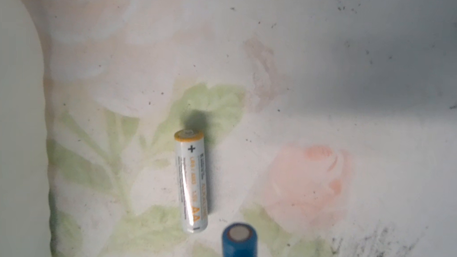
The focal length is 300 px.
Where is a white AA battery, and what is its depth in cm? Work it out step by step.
Pixel: (189, 138)
Endpoints: (188, 129), (196, 232)
Size in pixels = sqrt((196 - 188)^2 + (232 - 129)^2) = 103 px
Physical size: about 4.9 cm
Distance = focal length * physical size / size in pixels = 300 * 4.9 / 103 = 14.3 cm
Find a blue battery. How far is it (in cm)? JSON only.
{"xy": [239, 234], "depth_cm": 8.7}
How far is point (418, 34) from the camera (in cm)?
12.5
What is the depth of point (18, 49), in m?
0.131
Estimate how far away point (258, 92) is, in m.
0.141
